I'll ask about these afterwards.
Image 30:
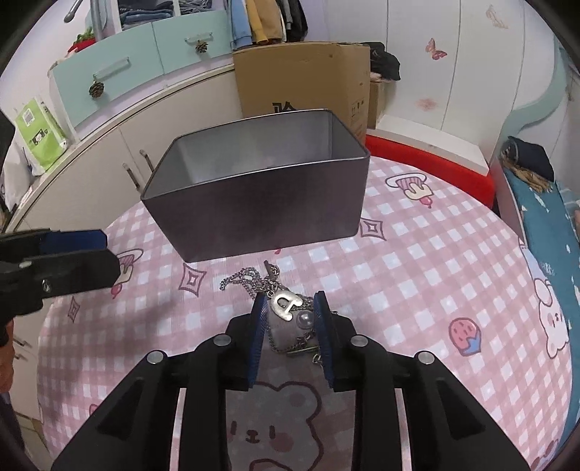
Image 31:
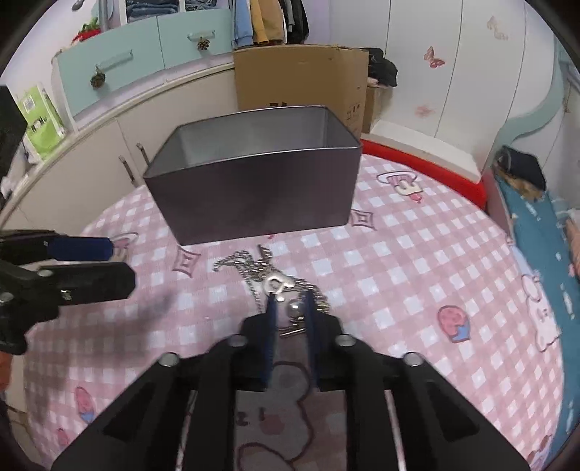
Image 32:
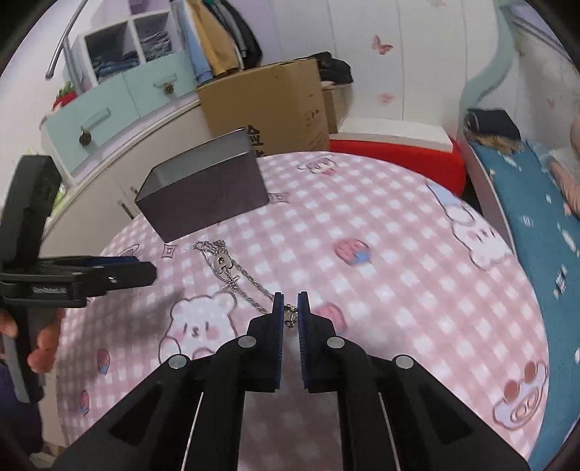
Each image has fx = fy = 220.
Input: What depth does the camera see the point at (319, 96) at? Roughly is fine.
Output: ~84 cm
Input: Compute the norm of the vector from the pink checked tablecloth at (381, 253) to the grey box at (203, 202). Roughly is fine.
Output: ~18 cm
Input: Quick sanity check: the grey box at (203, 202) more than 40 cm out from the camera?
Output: no
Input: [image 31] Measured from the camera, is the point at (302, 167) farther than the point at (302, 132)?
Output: no
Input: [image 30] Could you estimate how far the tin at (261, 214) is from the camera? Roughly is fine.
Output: ~14 cm
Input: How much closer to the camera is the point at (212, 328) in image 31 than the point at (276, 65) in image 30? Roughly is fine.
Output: 45 cm
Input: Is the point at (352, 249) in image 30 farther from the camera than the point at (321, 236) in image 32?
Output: no
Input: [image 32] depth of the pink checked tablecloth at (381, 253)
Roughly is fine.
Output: ~18 cm
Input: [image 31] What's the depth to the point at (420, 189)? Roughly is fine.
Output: ~20 cm
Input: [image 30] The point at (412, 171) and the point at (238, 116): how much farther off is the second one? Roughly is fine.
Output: ~61 cm
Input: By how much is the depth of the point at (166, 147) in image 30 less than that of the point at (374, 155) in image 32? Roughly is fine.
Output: 46 cm
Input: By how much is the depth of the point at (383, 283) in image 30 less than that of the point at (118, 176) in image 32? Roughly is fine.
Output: 44 cm
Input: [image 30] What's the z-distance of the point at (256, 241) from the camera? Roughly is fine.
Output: ~16 cm
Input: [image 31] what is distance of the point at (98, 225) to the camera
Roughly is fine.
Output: ~19 cm
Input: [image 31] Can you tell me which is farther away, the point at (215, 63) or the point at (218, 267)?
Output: the point at (215, 63)
